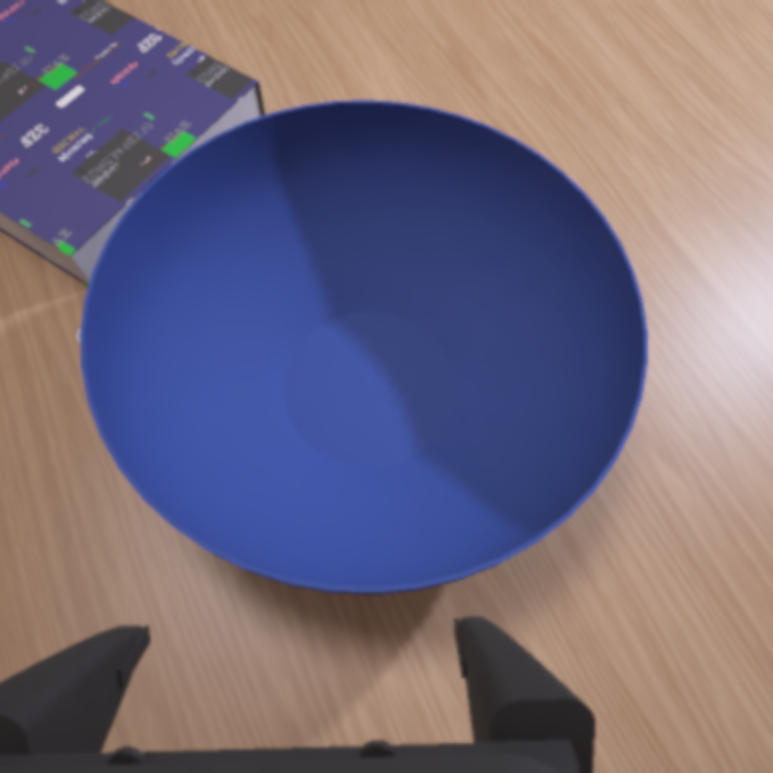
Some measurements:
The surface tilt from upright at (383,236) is 54 deg.
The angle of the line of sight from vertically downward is 25 deg.
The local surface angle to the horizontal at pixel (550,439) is 45 deg.
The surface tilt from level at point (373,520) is 35 deg.
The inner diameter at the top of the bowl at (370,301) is 0.226 m.
